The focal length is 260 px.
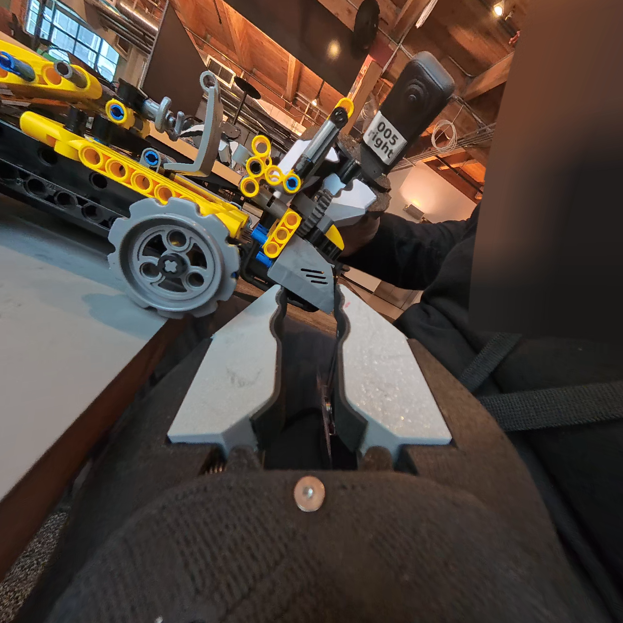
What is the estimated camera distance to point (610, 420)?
6.00 inches

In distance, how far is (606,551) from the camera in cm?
13.2

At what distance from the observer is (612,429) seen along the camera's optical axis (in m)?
0.150

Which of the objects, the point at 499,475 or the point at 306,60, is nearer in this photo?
the point at 499,475

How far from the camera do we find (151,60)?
1035 mm

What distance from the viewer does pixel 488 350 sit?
0.215 m

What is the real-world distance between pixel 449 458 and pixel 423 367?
2.8 centimetres

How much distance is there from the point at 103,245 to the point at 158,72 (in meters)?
1.487

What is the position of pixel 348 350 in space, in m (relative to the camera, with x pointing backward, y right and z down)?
(-0.090, 0.013, 0.013)

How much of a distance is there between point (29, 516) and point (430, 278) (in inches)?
16.88

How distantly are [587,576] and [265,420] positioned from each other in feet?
0.653

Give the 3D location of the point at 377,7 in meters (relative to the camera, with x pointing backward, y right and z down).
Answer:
(-2.845, 0.719, -3.304)

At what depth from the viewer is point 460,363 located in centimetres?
22.6

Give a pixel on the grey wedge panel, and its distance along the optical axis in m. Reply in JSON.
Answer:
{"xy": [300, 276], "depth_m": 0.127}

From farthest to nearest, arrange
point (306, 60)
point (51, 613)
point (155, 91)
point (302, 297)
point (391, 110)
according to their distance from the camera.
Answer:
point (306, 60)
point (155, 91)
point (391, 110)
point (302, 297)
point (51, 613)

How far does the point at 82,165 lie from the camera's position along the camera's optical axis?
0.281 feet

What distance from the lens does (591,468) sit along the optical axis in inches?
5.83

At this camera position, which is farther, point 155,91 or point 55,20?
point 55,20
